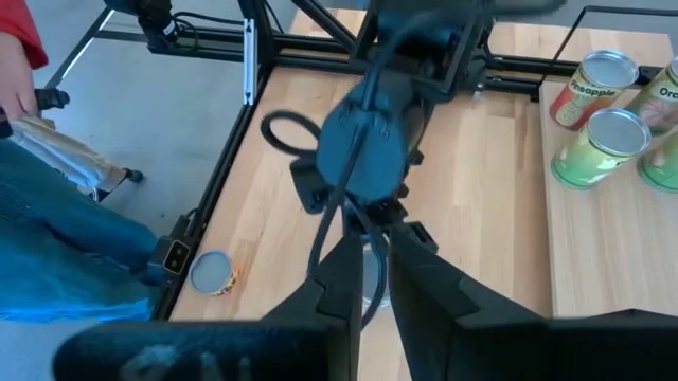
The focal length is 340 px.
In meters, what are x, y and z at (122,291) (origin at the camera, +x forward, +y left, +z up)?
(1.045, 0.659, -0.318)

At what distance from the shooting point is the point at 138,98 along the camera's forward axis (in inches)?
72.48

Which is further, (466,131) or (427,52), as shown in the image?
(466,131)

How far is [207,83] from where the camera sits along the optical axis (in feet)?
6.07

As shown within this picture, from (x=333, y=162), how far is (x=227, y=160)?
1.392 ft

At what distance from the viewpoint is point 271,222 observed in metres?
0.56

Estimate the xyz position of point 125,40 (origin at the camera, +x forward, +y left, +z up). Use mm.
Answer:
(2083, 1295, 907)

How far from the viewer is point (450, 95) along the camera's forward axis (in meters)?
0.25

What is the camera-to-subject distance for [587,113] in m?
0.50

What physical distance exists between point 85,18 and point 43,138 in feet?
5.55

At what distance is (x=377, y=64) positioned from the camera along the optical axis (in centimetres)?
22.3

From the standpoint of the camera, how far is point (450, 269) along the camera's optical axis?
0.08 metres

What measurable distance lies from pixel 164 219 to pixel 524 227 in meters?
1.41

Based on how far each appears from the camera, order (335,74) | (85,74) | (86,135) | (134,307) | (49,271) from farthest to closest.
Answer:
(85,74) > (86,135) > (134,307) > (49,271) > (335,74)

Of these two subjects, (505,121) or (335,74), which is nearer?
(505,121)

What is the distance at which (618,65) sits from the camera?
0.46 meters

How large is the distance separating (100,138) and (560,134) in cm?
197.0

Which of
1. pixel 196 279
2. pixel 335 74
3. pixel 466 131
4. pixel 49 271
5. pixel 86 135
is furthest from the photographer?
pixel 86 135

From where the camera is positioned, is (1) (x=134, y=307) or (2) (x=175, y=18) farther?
(1) (x=134, y=307)

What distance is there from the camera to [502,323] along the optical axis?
5.5 cm

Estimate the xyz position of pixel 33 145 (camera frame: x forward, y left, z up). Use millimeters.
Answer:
(1037, 927, 131)

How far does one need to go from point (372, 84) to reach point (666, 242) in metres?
0.49

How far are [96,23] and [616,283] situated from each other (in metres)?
2.85
